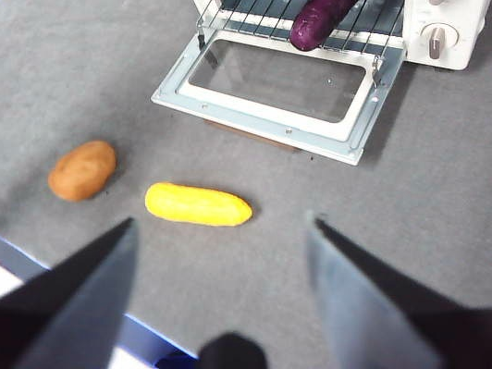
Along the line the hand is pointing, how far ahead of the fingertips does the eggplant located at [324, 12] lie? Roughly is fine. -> 0.37 meters
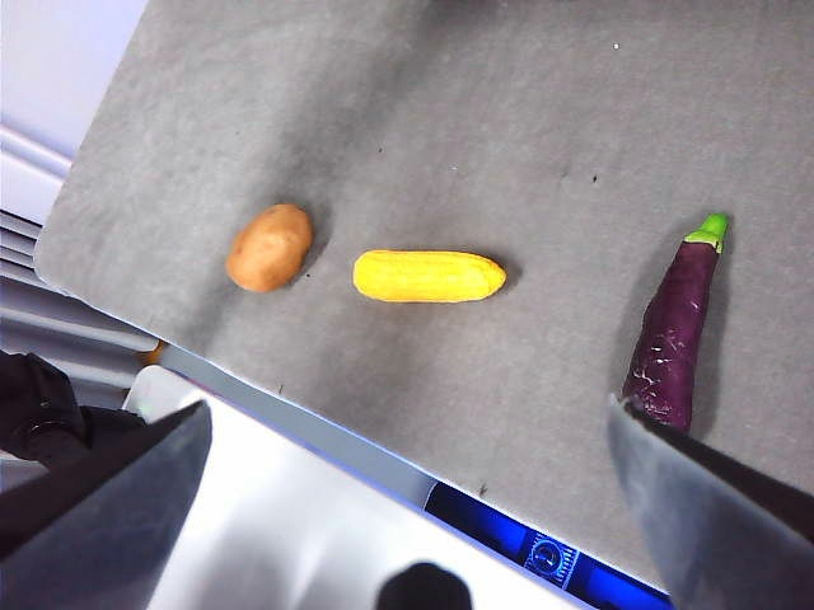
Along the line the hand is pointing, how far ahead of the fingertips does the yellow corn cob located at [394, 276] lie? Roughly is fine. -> 0.33 meters
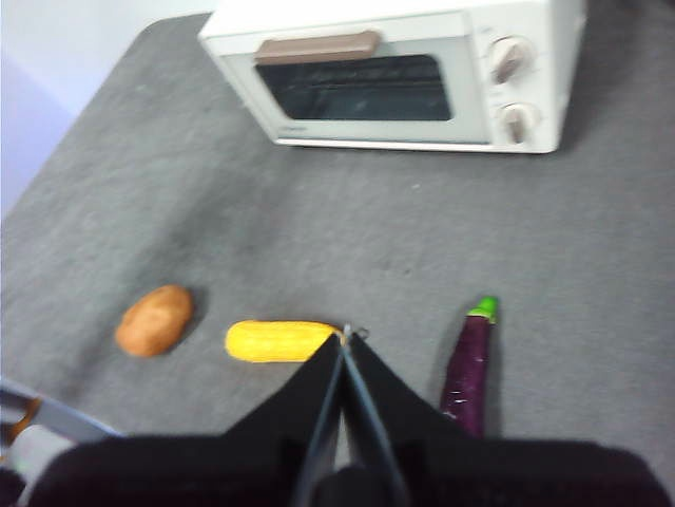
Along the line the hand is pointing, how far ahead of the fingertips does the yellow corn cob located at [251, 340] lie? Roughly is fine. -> 0.32 meters
